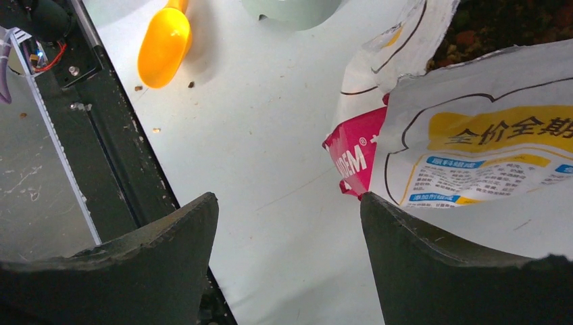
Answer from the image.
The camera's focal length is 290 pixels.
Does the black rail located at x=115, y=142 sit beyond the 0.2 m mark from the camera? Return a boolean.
true
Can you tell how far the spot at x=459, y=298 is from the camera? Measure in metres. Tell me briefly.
Roughly 0.062 m.
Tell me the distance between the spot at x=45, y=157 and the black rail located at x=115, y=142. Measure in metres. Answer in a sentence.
I'd say 0.115 m.
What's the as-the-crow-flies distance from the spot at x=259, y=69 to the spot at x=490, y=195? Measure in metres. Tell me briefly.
About 0.331 m, straight-line.
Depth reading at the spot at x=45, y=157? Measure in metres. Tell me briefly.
0.443 m, roughly.
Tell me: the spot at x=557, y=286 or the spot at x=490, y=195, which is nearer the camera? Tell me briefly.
Closer: the spot at x=557, y=286
